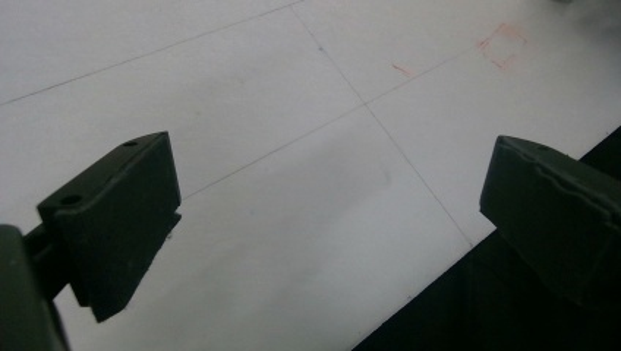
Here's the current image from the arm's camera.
Is point 217,262 more than 0.064m from where the picture was taken? Answer yes or no. yes
Please tell me the depth of point 265,193 as seen from the camera. Roughly is fine. ~0.17m
Give me the direct distance from point 283,106 to point 265,193. Roughly is fine. ~0.06m
distance from point 180,176 to point 217,262? Roughly is fine. ~0.05m
